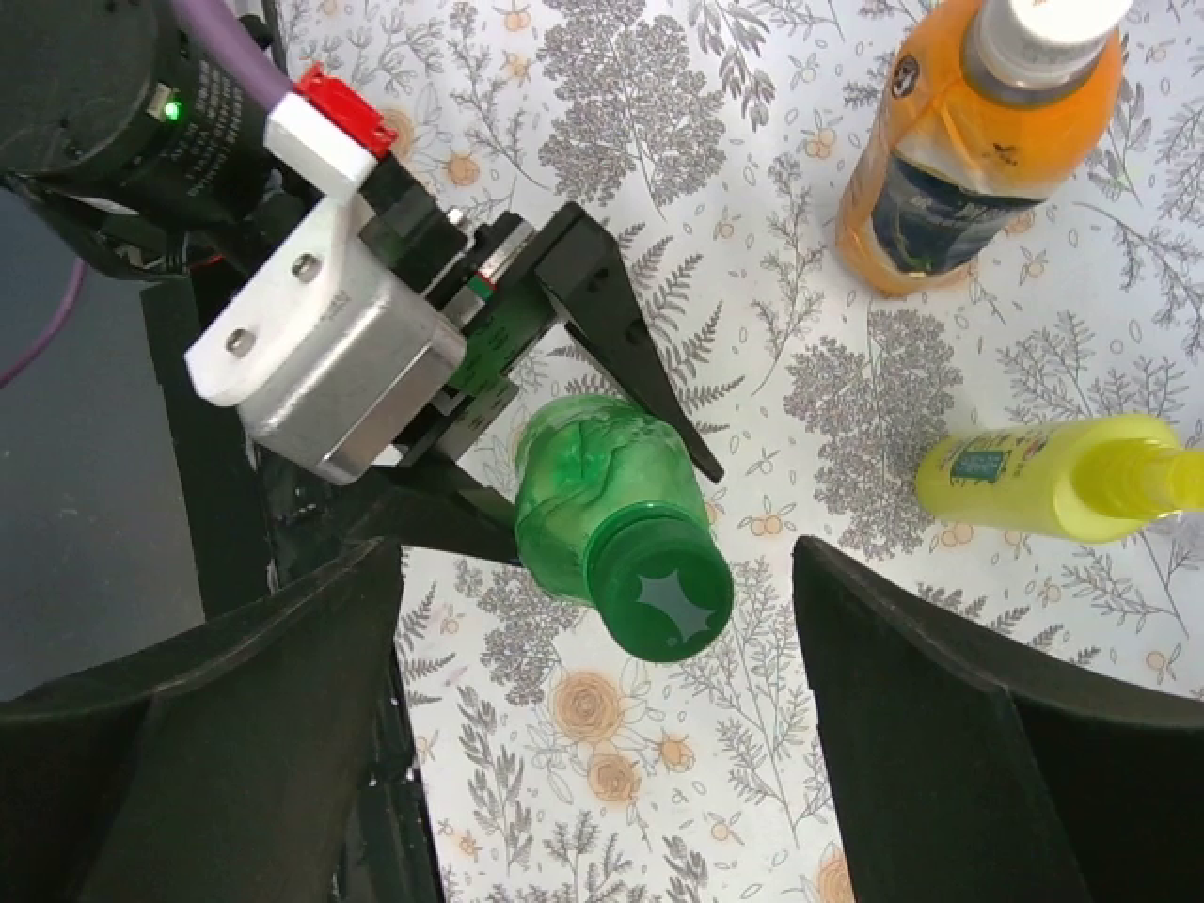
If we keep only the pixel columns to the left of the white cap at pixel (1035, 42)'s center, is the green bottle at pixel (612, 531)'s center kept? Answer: yes
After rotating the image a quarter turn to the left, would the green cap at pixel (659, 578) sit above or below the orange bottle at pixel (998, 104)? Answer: below
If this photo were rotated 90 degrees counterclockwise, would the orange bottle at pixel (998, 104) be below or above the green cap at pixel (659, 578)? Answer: above
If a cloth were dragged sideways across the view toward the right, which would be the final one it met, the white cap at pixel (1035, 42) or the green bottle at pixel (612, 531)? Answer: the white cap
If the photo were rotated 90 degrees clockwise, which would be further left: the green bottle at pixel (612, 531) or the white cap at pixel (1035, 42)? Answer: the green bottle
